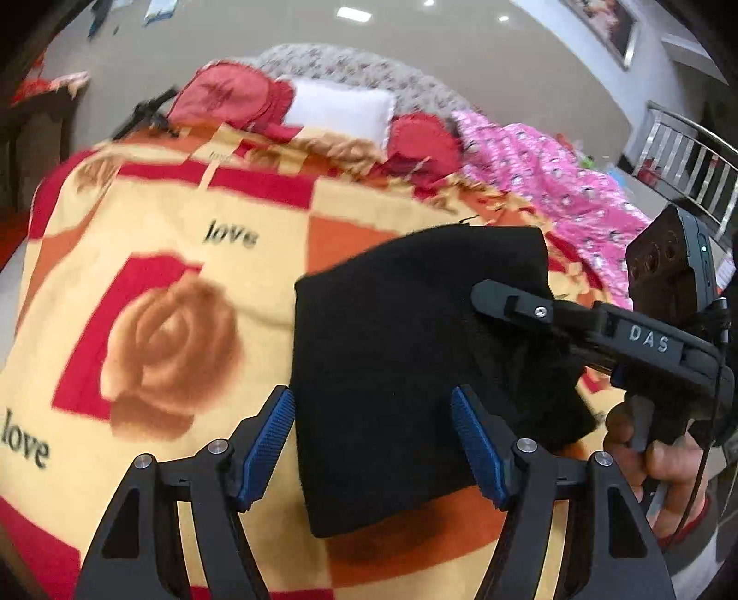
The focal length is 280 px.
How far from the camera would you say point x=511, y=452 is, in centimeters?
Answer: About 7.2 centimeters.
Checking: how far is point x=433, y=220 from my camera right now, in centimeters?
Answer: About 40.4 centimeters.
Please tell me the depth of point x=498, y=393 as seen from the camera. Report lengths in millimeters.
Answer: About 134 millimeters.
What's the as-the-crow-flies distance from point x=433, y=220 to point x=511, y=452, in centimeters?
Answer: About 37.9 centimeters.
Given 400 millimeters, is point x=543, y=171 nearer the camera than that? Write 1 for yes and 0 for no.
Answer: 0
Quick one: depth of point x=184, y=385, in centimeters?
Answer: About 15.9 centimeters.
